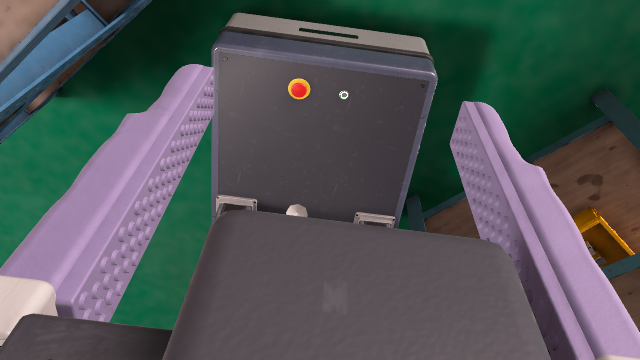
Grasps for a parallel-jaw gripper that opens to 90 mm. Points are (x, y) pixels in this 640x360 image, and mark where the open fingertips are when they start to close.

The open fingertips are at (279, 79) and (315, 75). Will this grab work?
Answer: No

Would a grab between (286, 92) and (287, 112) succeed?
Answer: No

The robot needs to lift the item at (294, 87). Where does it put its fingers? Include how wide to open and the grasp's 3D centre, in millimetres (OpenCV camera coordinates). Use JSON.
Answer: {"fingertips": [[282, 88], [315, 91]], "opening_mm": 70, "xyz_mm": [-45, -194, 1071]}

